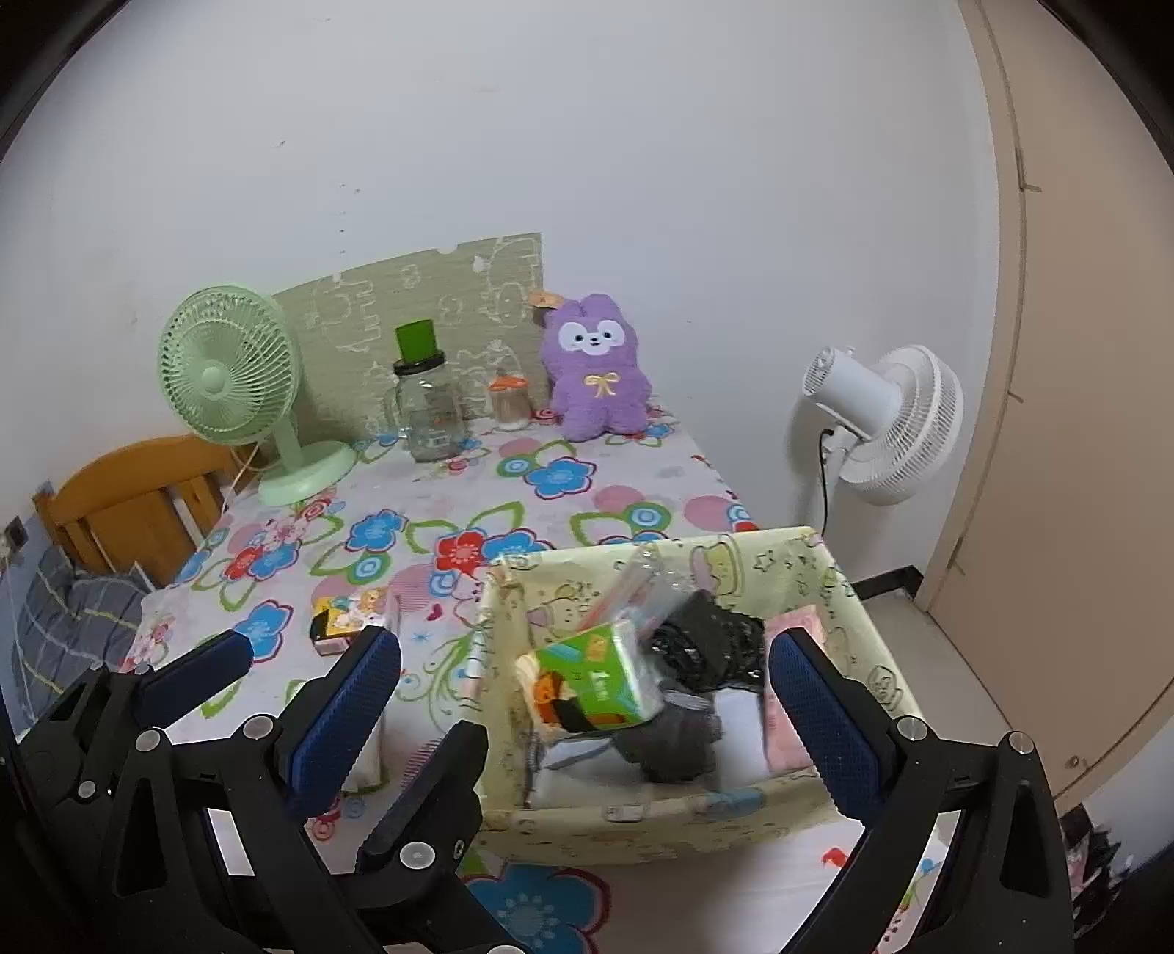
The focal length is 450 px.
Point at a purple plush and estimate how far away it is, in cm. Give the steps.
Pixel: (588, 343)
Edges: (552, 376), (636, 359)
Size in pixels = √((636 - 552)² + (376 - 359)²) = 86 px
True size ≈ 11.6 cm
Depth = focal length · true size / size in pixels = 450 · 11.6 / 86 = 60.7 cm
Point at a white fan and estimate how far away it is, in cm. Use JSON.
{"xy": [899, 409], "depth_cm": 57.0}
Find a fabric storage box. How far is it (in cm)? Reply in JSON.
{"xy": [536, 601], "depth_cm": 26.2}
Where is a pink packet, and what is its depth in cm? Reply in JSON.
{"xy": [784, 750], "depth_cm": 20.1}
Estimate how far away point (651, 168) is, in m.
0.532
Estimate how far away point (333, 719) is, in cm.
7.3
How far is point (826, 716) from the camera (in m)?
0.077
